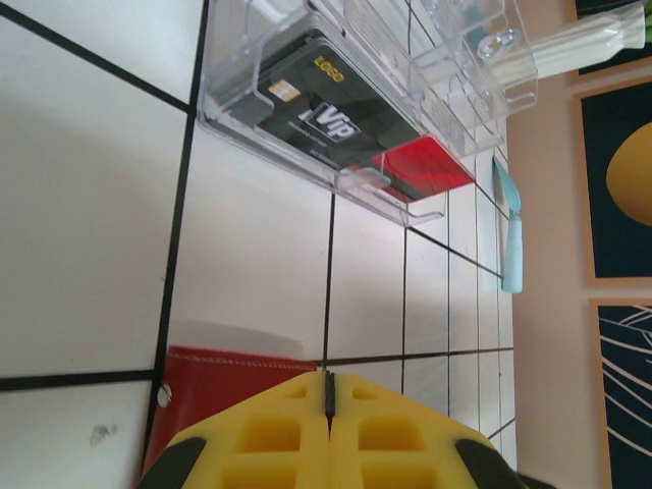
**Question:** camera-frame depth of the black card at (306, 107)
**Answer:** 0.171m

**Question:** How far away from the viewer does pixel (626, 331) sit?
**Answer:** 0.571m

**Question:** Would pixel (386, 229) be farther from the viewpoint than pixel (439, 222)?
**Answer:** no

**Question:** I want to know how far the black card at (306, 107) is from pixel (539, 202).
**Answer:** 0.615m

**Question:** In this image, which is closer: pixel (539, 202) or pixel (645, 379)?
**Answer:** pixel (645, 379)

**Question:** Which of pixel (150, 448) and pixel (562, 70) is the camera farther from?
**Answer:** pixel (562, 70)

